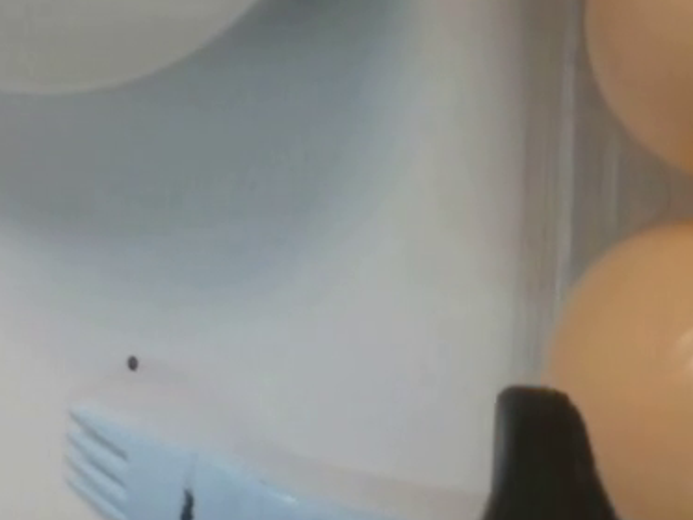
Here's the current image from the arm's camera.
how far away is point column 173, row 285 from the camera in this shot
(Unit: m) Digits only. 0.230
For this image, determine the depth of point column 97, row 182. (Unit: m) Digits only. 0.233
Quick one: depth of point column 203, row 444? (Unit: m) Digits only. 0.229
How far is point column 266, row 71 from me, looking through this camera? (Unit: m) Digits only. 0.210
How far does point column 244, row 171 lie from the point of view of this shot? (Unit: m) Digits only. 0.217
